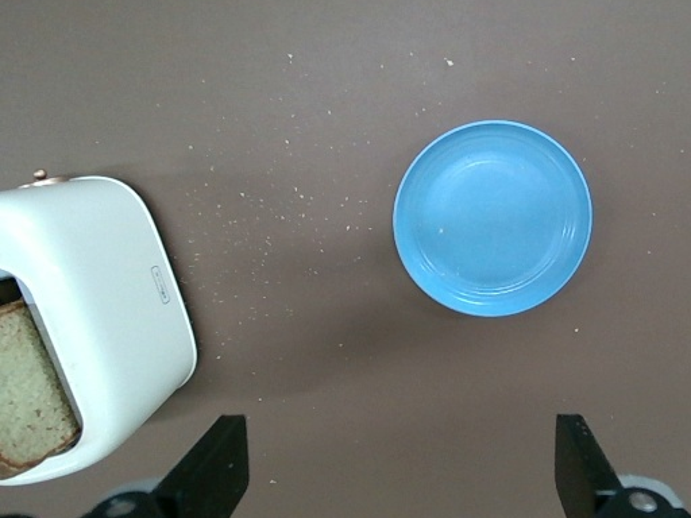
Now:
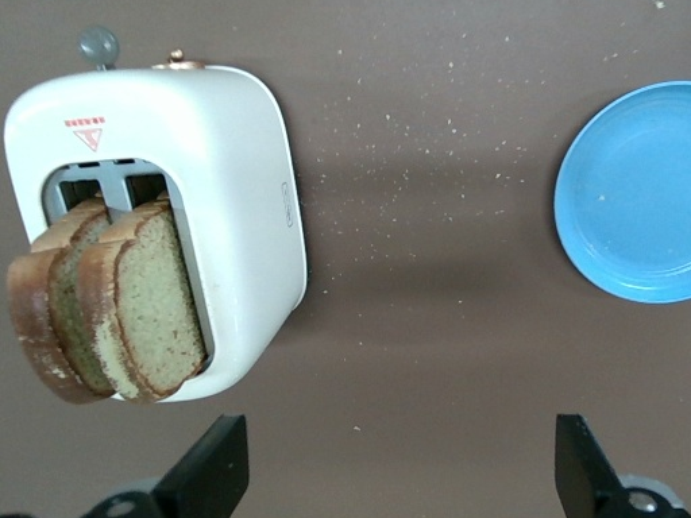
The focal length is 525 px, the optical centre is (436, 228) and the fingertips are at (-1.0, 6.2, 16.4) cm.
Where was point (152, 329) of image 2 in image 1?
[8, 411]
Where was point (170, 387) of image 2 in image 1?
[31, 460]
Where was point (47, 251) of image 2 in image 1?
out of view
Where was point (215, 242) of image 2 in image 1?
[69, 327]
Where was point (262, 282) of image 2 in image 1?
[134, 356]
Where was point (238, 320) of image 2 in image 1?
[106, 393]
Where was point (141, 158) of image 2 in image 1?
out of view
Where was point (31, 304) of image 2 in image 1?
out of view
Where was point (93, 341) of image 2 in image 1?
out of view
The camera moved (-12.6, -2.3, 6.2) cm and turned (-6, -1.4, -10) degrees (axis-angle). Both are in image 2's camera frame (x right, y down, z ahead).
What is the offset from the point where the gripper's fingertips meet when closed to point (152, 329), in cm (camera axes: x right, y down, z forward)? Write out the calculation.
Same point in image 1: (8, 411)
Lens distortion: small
Corrected for the turn = (8, 411) rotated by (6, 1.4, 10) degrees = (19, 277)
Disparity in x = 19 - 152 = -133 px
Pixels from centre = 19 - 436 = -417 px
Depth = (focal length · move right - pixels from centre · move ahead) / disparity = (525 · (-12.6) - (-417) · 6.2) / (-133) = (-6615 - (-2585.4)) / (-133) = -4029.6 / (-133) = 30.3 cm
Right of the camera = (x - centre x) · depth / focal length = (152 - 436) · 30.3 / 525 = -16.4 cm
Down from the camera = (y - centre y) · depth / focal length = (329 - 228) · 30.3 / 525 = 5.8 cm
Offset = (right, down, depth) - fingertips = (-16.4, 5.8, 30.3) - (-1.0, 6.2, 16.4) = (-15.4, -0.4, 13.9) cm
Between the fingers? no
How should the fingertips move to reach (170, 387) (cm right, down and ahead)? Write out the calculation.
Same point in image 1: (31, 460)
Lens distortion: small
Corrected for the turn = (31, 460) rotated by (6, 1.4, 10) degrees = (36, 326)
Disparity in x = 36 - 170 = -134 px
Pixels from centre = 36 - 436 = -400 px
Depth = (focal length · move right - pixels from centre · move ahead) / disparity = (525 · (-12.6) - (-400) · 6.2) / (-134) = (-6615 - (-2480)) / (-134) = -4135 / (-134) = 30.9 cm
Right of the camera ≈ -15.8 cm
Down from the camera ≈ 9.5 cm
Offset = (right, down, depth) - fingertips = (-15.8, 9.5, 30.9) - (-1.0, 6.2, 16.4) = (-14.8, 3.3, 14.5) cm
Between the fingers? no
